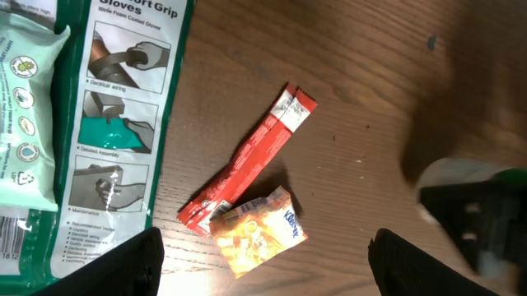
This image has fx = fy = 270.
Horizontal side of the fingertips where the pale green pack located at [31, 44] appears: left
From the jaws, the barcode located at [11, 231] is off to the left as seen in the photo.
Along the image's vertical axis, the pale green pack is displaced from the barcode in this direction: up.
